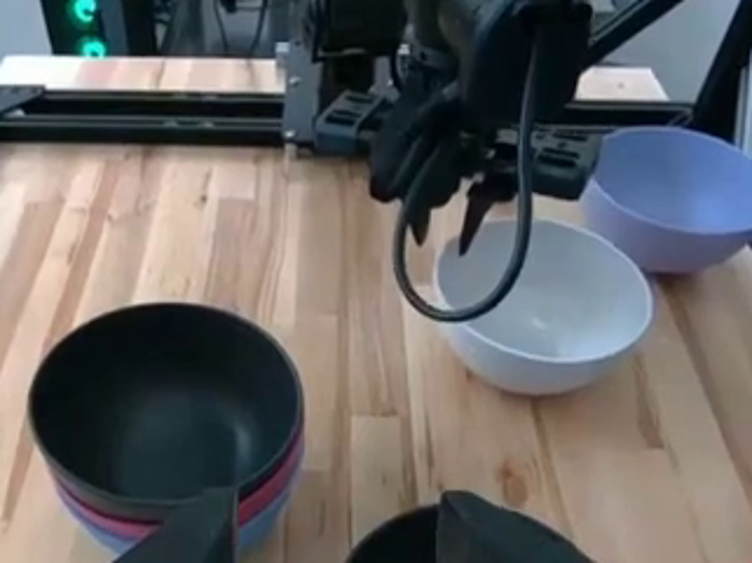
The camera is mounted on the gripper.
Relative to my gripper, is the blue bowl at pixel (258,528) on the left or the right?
Left.
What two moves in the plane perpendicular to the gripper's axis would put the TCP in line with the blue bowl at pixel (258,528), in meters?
0.024 meters left and 0.162 meters down.
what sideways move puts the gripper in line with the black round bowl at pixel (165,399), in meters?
0.087 meters left.
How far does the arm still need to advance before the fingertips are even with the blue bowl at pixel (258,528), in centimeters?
28.3 centimeters.
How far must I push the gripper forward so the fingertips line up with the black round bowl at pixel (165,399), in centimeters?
36.8 centimeters.
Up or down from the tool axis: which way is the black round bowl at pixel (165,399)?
Down.
